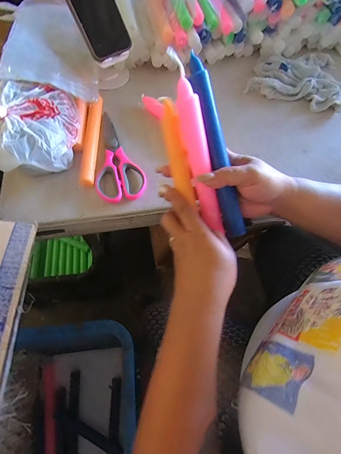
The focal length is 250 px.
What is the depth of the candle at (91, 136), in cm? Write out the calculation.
Endpoints: (98, 97), (87, 187)
True span ≈ 15.3 cm
Span in pixels = √((98 − 87)² + (187 − 97)²) = 91 px
Distance from the camera = focal length × true span / span in pixels = 250 × 15.3 / 91 = 42.0 cm
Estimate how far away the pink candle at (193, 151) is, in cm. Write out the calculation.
Endpoints: (175, 52), (211, 228)
True span ≈ 20.4 cm
Span in pixels = √((211 − 175)² + (228 − 52)²) = 180 px
Distance from the camera = focal length × true span / span in pixels = 250 × 20.4 / 180 = 28.3 cm
